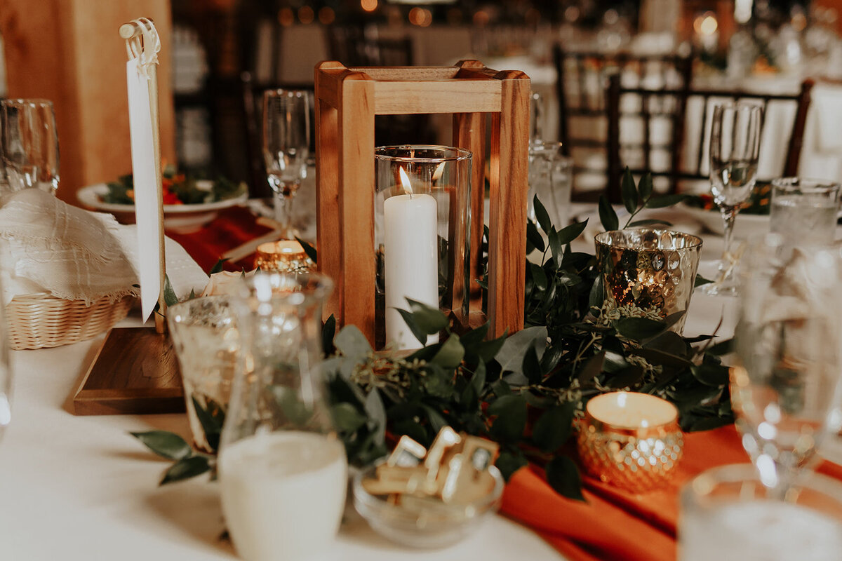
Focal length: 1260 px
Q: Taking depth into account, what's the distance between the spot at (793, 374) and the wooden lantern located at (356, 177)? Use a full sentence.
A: The Euclidean distance from the spot at (793, 374) to the wooden lantern located at (356, 177) measures 42 cm.
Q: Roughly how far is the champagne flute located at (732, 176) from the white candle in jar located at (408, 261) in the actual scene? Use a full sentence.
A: From the champagne flute located at (732, 176) to the white candle in jar located at (408, 261) it is 64 cm.
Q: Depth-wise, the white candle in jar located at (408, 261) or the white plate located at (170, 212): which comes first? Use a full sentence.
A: When the white candle in jar located at (408, 261) and the white plate located at (170, 212) are compared by distance to the camera, the closer is the white candle in jar.
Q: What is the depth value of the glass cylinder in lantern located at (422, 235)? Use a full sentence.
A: The glass cylinder in lantern located at (422, 235) lies at roughly 117 cm from the camera.
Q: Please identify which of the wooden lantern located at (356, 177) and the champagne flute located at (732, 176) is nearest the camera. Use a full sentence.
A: Of the two, the wooden lantern located at (356, 177) and the champagne flute located at (732, 176), the one nearest the camera is the wooden lantern.
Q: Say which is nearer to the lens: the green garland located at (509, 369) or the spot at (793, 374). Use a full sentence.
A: Comparing the green garland located at (509, 369) and the spot at (793, 374), the smaller distance from the camera belongs to the spot at (793, 374).
